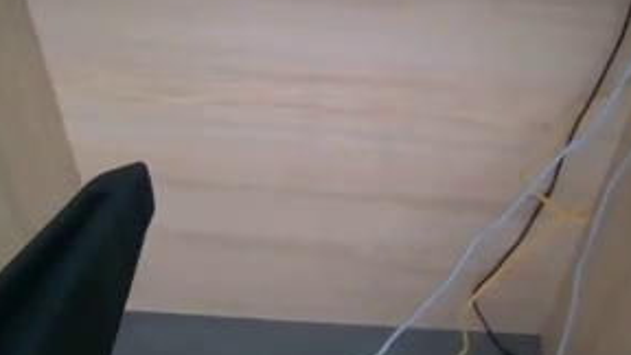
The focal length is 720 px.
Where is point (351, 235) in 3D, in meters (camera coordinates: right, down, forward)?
(0.053, 0.088, 1.079)

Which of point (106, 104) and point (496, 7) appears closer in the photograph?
point (496, 7)

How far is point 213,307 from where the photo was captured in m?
1.234

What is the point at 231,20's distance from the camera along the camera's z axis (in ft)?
2.790

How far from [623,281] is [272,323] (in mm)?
571

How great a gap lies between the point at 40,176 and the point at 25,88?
11.2cm

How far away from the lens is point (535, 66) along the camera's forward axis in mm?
847

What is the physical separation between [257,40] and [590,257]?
52.9 cm

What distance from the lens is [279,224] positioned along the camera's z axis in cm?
107.8

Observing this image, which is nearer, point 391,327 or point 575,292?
point 575,292

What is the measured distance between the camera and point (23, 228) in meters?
0.876

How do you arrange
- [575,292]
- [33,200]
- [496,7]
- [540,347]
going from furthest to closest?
[540,347]
[575,292]
[33,200]
[496,7]

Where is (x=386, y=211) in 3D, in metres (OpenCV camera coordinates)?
(0.101, 0.051, 1.035)

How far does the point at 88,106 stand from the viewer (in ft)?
3.122

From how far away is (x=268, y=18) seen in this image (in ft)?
2.768

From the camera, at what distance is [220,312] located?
1.236 meters

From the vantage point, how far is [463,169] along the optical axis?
0.968 metres

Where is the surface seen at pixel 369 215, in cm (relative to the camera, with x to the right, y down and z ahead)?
(7.6, 5.7, 104.6)

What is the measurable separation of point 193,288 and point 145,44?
0.461 meters

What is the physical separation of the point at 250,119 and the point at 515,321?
55.6 cm

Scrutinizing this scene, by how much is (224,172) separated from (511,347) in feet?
1.809

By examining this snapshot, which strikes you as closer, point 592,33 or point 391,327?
point 592,33

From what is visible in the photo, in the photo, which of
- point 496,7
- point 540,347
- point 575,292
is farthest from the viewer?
point 540,347
